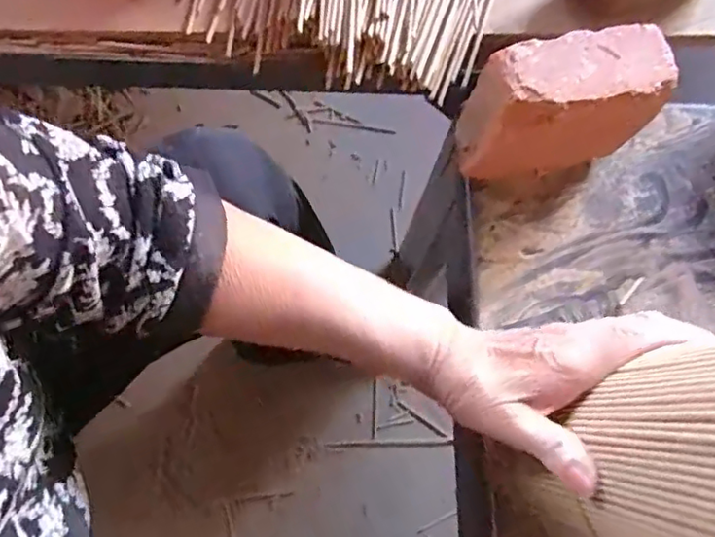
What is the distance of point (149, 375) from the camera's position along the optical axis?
2.762ft

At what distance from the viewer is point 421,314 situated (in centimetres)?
39.5

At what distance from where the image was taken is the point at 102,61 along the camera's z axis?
47.5 cm

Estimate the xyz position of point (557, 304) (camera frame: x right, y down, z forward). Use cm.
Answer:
(15.2, 2.7, 45.9)

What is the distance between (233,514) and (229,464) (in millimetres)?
64

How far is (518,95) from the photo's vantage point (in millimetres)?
376

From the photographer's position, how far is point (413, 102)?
0.96 meters

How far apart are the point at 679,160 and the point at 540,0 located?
0.570 feet

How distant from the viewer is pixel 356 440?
2.753 feet

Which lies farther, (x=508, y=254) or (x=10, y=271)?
(x=508, y=254)

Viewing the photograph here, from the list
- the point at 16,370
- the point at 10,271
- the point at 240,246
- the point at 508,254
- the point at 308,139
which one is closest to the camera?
the point at 10,271

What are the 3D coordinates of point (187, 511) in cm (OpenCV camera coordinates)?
(-22.9, 32.6, 81.6)

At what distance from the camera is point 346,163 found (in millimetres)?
945

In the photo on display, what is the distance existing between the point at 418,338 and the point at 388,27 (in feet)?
0.77

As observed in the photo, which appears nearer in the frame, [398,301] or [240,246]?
[240,246]

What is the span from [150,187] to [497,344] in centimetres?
22.5

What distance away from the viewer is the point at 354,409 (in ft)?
2.78

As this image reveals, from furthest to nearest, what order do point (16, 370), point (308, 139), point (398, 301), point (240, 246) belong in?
point (308, 139)
point (398, 301)
point (240, 246)
point (16, 370)

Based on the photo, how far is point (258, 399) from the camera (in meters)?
0.86

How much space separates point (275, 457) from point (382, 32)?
600mm

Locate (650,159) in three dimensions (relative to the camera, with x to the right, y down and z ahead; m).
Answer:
(0.238, -0.089, 0.493)

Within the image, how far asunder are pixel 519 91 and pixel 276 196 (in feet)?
0.60

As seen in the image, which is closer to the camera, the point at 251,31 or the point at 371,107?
the point at 251,31
